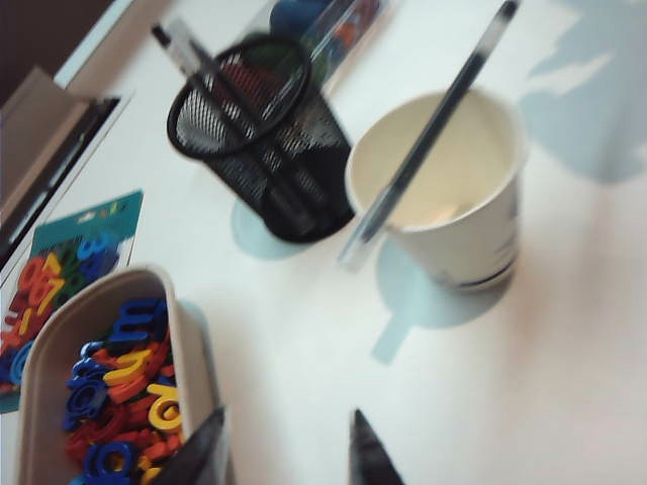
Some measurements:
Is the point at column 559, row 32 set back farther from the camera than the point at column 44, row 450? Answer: Yes
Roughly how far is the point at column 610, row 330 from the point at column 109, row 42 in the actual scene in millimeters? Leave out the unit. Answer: 654
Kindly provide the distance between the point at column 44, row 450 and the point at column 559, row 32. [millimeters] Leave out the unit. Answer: 405
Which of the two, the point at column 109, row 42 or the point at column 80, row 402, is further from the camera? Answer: point at column 109, row 42
